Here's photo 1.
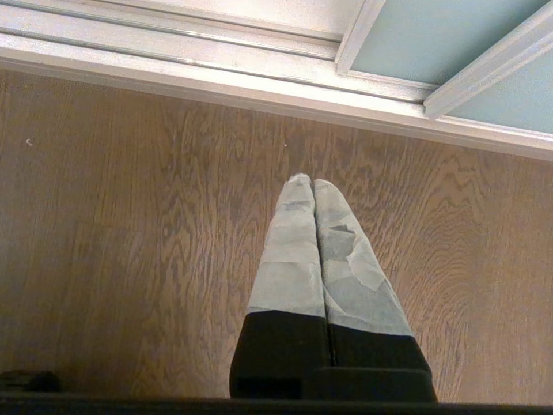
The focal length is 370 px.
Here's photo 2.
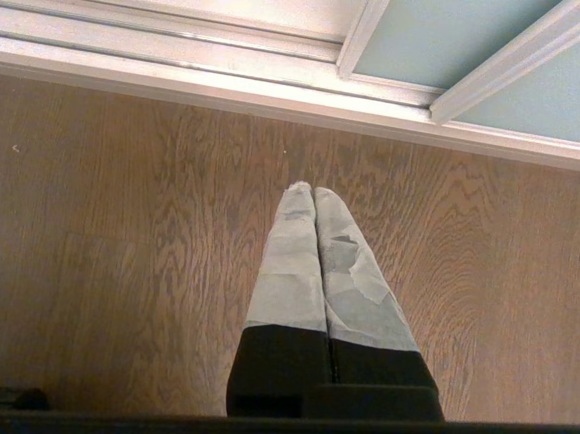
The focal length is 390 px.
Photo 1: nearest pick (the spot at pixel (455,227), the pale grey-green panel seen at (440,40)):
the pale grey-green panel seen at (440,40)
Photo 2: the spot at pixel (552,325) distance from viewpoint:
25.8 inches
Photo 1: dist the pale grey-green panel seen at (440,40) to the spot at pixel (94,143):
20.9 inches
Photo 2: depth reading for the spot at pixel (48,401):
22.8 inches
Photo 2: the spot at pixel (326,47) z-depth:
21.9 inches
